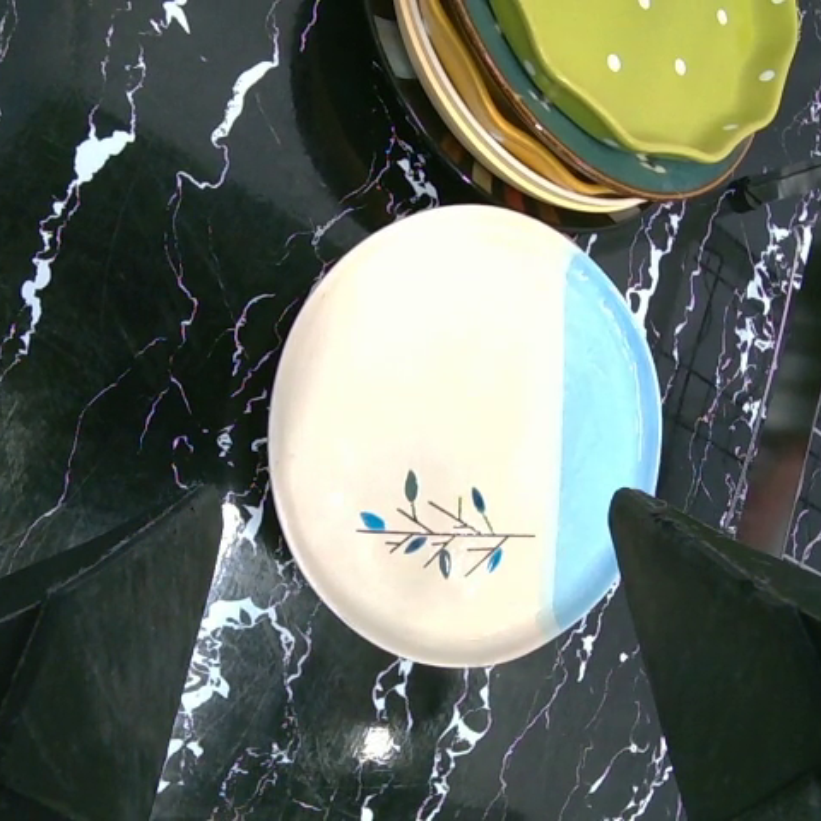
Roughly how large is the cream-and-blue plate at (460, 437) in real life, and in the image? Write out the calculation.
True size ≈ 20.6 cm
Edge pixels: (465, 206), (465, 667)
Apparent size = 667 - 206 = 461 px
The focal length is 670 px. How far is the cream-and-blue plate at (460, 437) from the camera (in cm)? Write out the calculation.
Distance = focal length · true size / apparent size = 670 · 20.6 / 461 = 29.9 cm
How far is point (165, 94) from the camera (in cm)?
27.4
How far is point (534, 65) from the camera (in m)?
0.266
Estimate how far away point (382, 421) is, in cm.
28.4
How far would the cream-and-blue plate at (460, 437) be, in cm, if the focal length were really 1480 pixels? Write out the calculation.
Distance = focal length · true size / apparent size = 1480 · 20.6 / 461 = 66.1 cm
